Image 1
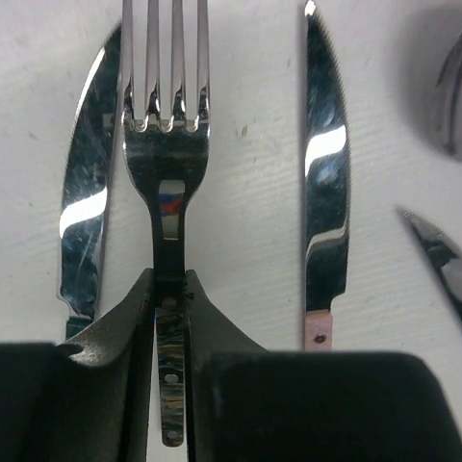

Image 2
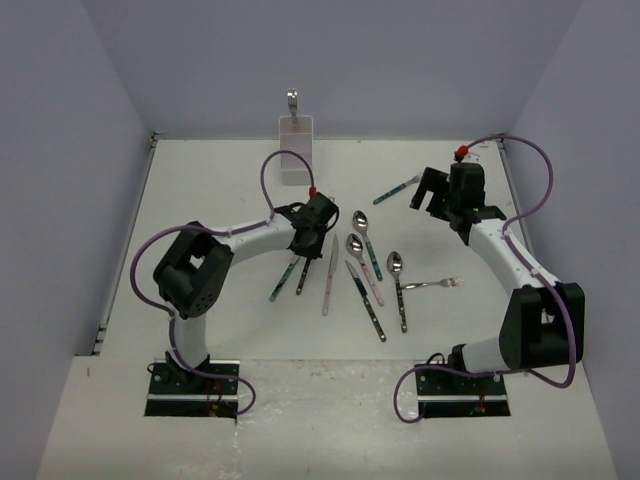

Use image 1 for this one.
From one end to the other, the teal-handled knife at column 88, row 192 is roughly 11 cm.
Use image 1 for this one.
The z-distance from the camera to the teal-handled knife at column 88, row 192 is 14 cm.
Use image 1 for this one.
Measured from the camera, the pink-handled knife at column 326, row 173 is 14 cm away.
